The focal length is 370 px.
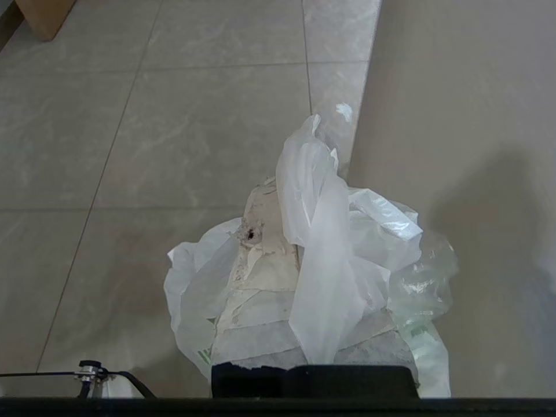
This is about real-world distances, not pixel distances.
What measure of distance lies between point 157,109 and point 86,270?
0.580m

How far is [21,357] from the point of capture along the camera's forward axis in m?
0.758

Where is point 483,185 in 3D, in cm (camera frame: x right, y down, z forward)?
(14.9, -1.7, 27.7)

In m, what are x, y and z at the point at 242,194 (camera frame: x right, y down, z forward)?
(-0.097, -0.037, 0.987)

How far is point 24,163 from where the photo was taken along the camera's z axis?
1.073 meters

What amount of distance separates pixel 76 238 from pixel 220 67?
2.522ft

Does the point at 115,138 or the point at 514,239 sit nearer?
the point at 514,239

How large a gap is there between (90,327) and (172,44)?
1089 mm

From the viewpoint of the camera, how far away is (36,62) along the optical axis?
4.490 ft

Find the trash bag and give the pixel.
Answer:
[327,255]

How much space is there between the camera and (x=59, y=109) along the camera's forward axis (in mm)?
1208

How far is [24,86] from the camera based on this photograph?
1.286 m

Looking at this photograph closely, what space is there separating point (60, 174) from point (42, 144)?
0.516 ft

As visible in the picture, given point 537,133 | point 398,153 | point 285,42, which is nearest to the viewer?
point 537,133

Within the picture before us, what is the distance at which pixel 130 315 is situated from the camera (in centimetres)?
81.2

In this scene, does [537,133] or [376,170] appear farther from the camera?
[376,170]

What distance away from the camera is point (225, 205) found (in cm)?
97.9

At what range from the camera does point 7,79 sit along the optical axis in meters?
1.315
